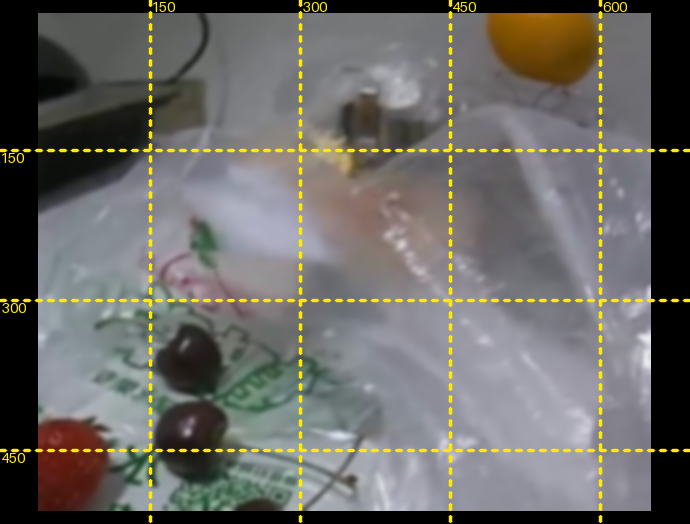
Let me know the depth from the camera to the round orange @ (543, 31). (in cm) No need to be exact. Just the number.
43
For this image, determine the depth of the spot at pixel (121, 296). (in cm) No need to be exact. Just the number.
27
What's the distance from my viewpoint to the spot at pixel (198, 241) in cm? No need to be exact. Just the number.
25
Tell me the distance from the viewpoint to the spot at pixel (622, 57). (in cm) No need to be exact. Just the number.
54
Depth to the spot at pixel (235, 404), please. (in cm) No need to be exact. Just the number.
23
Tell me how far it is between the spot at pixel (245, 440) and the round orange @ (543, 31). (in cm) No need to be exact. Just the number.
39
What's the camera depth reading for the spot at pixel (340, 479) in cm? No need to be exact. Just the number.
20
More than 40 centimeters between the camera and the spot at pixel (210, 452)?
No.
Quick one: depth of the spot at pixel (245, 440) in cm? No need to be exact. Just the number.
22
